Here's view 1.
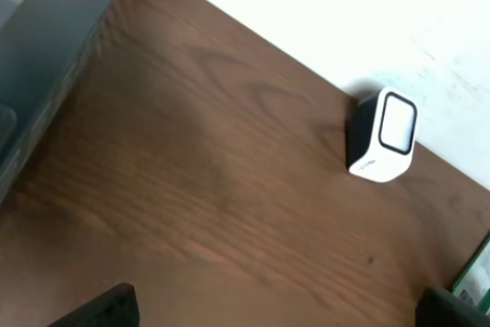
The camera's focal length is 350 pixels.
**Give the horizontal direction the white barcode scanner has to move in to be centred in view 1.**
left

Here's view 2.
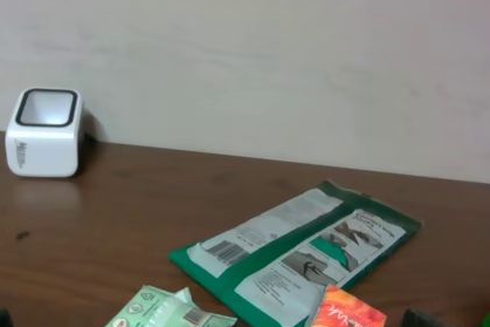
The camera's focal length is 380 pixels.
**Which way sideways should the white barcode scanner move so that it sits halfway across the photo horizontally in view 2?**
right

